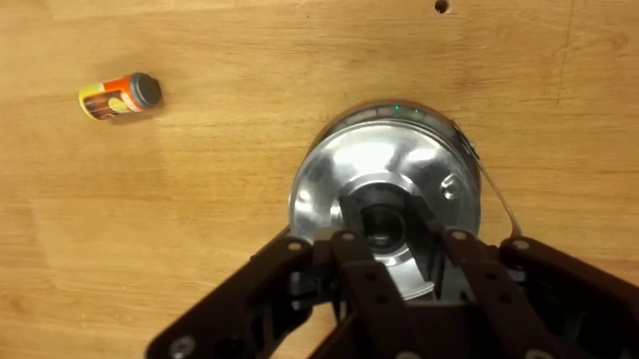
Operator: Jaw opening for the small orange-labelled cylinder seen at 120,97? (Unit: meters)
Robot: 0.026 m
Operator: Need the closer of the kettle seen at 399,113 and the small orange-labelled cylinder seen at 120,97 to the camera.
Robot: the kettle
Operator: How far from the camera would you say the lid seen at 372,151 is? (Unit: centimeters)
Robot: 18.0 cm
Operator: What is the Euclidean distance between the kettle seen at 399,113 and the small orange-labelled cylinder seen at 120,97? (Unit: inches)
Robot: 8.6 in
